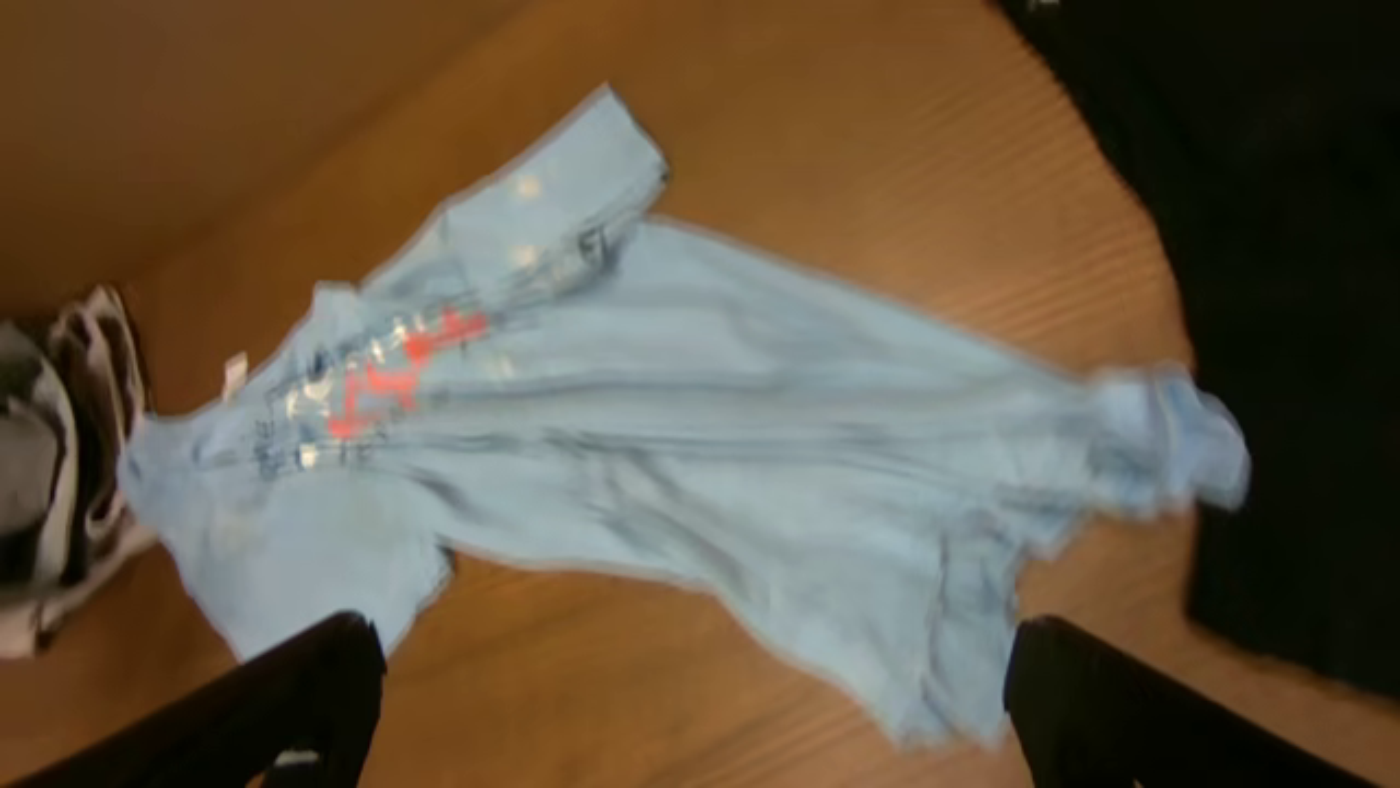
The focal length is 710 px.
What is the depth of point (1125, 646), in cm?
34.5
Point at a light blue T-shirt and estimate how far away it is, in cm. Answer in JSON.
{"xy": [591, 395], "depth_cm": 47.8}
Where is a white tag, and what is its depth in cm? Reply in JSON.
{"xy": [235, 368], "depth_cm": 61.1}
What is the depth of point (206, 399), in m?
0.618
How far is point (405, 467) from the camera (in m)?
0.524
